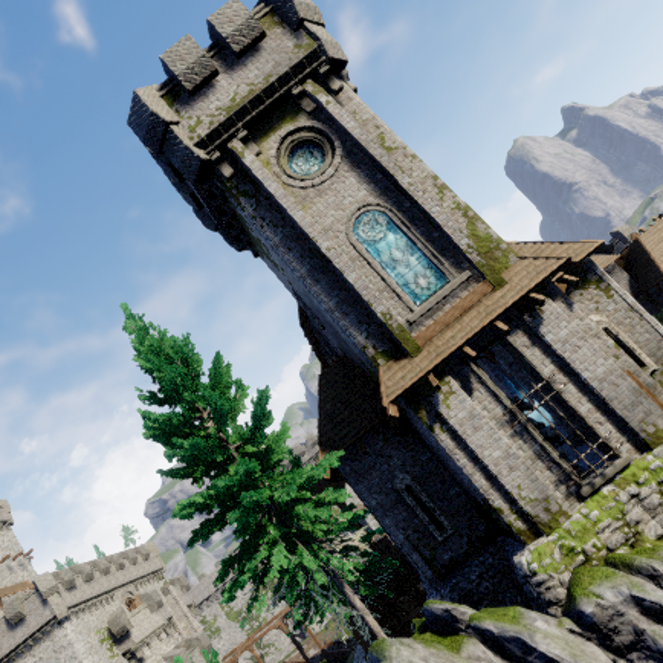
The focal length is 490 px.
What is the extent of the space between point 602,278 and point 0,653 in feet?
172

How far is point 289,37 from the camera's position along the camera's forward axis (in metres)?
18.8

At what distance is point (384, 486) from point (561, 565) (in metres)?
6.27

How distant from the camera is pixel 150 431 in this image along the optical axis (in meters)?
14.1

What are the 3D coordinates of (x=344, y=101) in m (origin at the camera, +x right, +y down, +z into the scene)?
(0.42, -8.19, 18.61)

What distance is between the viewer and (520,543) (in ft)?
46.4

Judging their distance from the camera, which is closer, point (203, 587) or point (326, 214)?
point (326, 214)

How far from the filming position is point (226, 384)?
15.4 m

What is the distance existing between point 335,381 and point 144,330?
25.2 ft

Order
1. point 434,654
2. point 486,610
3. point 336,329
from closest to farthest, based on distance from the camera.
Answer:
point 434,654, point 486,610, point 336,329

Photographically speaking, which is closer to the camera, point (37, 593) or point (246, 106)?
point (246, 106)

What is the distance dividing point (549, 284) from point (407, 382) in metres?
5.42

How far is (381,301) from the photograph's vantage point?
15728mm

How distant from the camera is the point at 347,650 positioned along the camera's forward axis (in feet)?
144

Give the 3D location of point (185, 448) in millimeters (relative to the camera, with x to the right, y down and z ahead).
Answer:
(-4016, 3217, 12999)

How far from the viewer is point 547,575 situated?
12.6m

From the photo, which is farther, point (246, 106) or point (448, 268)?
point (246, 106)

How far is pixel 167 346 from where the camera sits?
15.2m

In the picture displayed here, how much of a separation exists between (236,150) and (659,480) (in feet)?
54.8

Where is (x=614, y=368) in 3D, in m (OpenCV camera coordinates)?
(8.24, 1.14, 14.58)

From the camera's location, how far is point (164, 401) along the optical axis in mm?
15080

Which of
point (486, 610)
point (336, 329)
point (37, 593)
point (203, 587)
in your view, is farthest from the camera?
point (203, 587)

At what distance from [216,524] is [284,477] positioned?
2.42m
